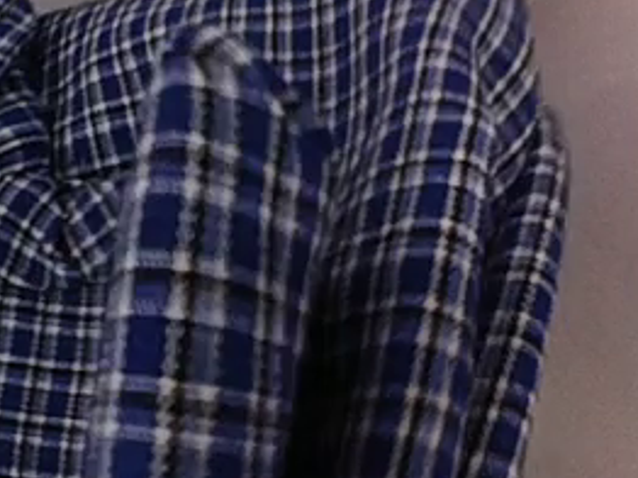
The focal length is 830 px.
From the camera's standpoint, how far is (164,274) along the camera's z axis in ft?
0.184

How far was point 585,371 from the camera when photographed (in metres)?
0.217

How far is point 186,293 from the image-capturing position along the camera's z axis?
5.7 cm

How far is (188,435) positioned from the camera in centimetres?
5.6

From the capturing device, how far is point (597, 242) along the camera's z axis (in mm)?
210

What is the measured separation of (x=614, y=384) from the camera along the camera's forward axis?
202 mm

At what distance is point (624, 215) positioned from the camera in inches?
7.78

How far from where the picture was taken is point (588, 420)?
21.6 cm
